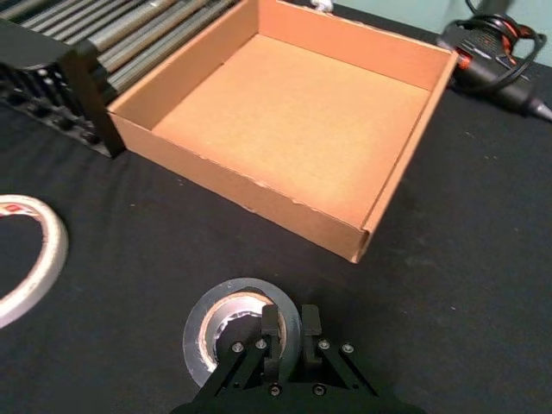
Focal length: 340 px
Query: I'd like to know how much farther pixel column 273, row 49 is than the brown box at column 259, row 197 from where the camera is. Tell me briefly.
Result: Just about 13cm.
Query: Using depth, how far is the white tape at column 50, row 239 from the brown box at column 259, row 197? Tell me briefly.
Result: About 14cm apart.
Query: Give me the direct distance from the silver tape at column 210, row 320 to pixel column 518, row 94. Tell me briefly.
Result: approx 30cm
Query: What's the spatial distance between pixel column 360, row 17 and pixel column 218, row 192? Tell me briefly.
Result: About 28cm.
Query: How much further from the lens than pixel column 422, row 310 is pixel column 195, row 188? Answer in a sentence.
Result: The gap is 5cm.
